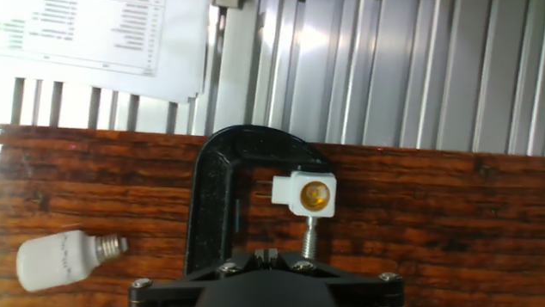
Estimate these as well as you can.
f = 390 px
Question: Can you estimate how far the surface at (277, 170) is from the surface at (79, 177)? Give it in cm. No need to be exact. Don't use digits.
Answer: twenty-one centimetres

Question: What distance is the surface at (313, 67) from the camera at? Give it in cm. No need to be exact. Don't use digits.
Answer: forty-one centimetres

Question: How far is the surface at (452, 136) from where the picture was taken? Give it in cm. No need to be exact. Don't use digits.
Answer: forty-one centimetres

Question: Say the depth of the surface at (438, 199). Give it in cm. No need to be exact. Don't use digits.
Answer: forty-one centimetres

Question: distance from camera to the surface at (488, 155)? Give it in cm. No need to be exact. Don't use digits.
Answer: forty-one centimetres

Question: Please report the distance between the lens and the surface at (79, 177). Give it in cm. No need to be exact. Don't use digits.
Answer: forty-one centimetres

Question: The surface at (277, 170) is less than 30 centimetres from camera, true? Yes or no?
Answer: no

